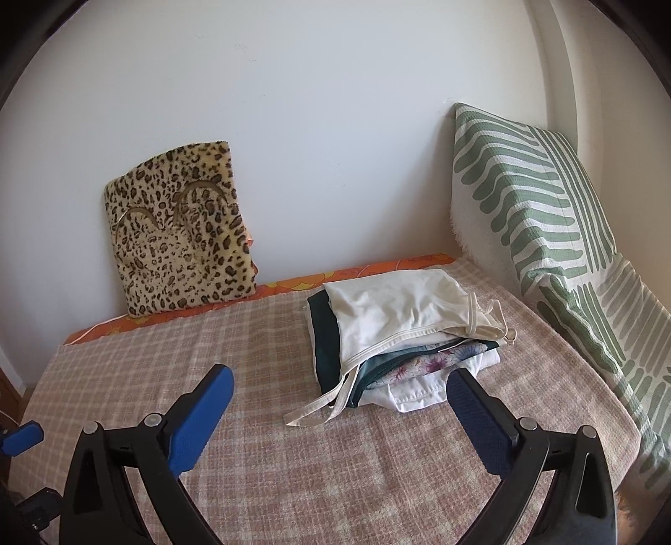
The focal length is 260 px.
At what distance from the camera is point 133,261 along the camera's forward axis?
1.549 feet

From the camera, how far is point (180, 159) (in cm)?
42.0

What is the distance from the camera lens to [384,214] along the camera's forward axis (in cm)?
64.2

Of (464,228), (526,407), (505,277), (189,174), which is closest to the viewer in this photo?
(526,407)

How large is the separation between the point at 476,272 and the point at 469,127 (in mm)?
380

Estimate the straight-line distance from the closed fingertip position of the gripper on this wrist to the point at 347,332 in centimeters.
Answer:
15.3

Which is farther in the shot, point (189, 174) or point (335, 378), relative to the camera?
point (189, 174)

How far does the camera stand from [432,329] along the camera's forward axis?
31.1 centimetres

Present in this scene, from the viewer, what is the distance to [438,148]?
0.580 m

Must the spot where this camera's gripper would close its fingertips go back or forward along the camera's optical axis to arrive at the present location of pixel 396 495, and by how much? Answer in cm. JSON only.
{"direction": "forward", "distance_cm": 5.9}

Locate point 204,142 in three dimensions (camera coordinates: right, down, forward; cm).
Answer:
(-30.3, -33.7, 45.6)

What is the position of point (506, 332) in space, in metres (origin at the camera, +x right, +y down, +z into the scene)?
(0.211, 0.051, 0.271)

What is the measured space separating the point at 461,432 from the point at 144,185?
2.384 feet

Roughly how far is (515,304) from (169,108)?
0.860 meters

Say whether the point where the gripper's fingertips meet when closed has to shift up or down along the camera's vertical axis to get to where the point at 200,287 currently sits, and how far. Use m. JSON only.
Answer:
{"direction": "up", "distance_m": 0.045}

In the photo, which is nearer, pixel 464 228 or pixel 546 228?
pixel 546 228

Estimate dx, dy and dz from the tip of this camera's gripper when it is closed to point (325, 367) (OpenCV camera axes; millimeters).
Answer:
(-15, 45, 139)

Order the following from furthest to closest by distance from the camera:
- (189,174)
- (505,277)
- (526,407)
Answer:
(505,277) > (189,174) > (526,407)

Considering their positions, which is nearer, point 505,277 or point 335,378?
point 335,378

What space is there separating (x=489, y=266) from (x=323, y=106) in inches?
21.38

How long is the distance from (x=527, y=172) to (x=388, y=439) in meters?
0.663

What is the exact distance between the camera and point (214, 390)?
8.9cm

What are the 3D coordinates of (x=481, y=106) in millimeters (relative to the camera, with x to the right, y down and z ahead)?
(423, -549, 528)

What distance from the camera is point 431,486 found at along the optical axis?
0.191 metres

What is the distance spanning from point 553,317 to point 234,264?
0.675m

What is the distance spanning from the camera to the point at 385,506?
0.591 ft

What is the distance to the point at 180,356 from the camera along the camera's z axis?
38.4cm
